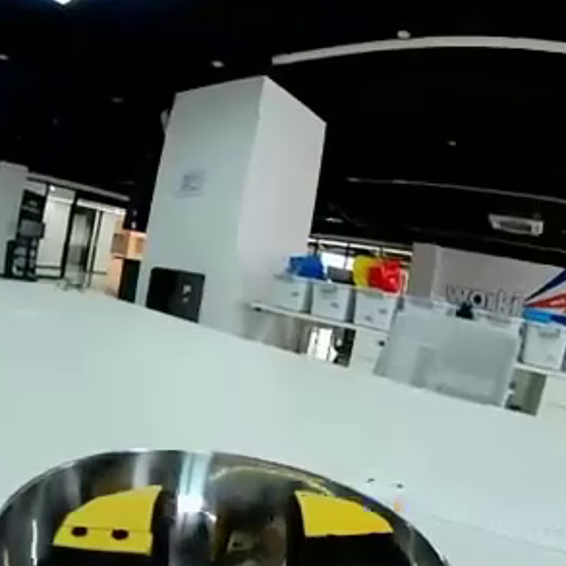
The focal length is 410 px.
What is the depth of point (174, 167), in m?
3.446
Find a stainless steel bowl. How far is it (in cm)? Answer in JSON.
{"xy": [228, 536], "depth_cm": 19.3}
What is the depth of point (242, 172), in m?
2.980
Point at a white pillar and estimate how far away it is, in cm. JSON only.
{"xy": [240, 155], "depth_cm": 300.7}
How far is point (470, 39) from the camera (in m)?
1.933
